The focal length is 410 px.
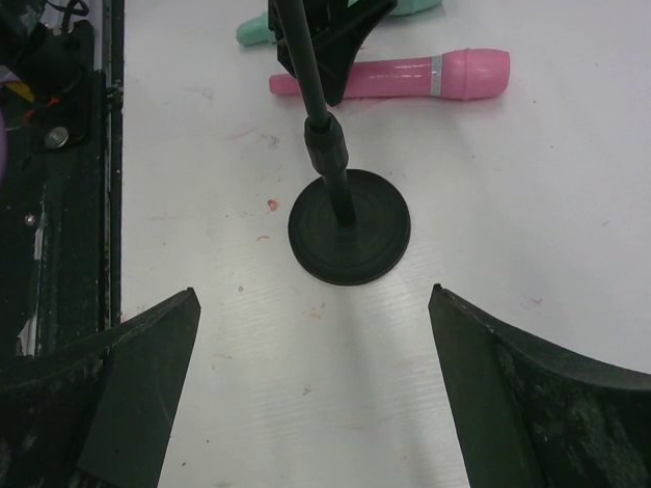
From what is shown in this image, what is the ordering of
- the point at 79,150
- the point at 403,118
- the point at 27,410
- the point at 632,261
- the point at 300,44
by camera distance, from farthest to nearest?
the point at 79,150 → the point at 403,118 → the point at 632,261 → the point at 300,44 → the point at 27,410

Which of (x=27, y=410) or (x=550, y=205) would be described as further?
(x=550, y=205)

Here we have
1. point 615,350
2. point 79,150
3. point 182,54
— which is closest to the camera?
point 615,350

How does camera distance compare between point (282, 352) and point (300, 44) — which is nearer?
point (300, 44)

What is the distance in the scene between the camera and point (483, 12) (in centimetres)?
44.2

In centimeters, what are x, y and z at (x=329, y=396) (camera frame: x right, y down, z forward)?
(0.3, 12.1, 32.2)

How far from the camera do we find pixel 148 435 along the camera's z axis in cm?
10.9

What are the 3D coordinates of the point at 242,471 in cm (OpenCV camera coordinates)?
(-6.4, 17.6, 31.1)

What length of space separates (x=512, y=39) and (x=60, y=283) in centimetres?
52.3

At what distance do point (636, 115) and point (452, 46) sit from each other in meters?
0.19

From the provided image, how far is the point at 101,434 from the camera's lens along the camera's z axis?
0.283ft

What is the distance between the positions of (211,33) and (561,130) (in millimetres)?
410

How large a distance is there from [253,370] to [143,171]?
0.25 m

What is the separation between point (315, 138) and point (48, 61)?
0.39 meters

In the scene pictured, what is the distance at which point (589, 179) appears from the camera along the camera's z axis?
0.35 m

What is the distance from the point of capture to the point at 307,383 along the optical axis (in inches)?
12.93

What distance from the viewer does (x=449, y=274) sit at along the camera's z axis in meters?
0.34

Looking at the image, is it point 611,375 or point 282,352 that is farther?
point 282,352

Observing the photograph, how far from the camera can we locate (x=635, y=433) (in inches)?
2.03

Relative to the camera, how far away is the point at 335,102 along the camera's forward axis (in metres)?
0.39

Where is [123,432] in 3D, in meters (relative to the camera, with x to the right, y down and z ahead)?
(-0.048, 0.044, 0.095)

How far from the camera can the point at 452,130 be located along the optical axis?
1.293 feet

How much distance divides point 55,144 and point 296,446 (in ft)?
1.37
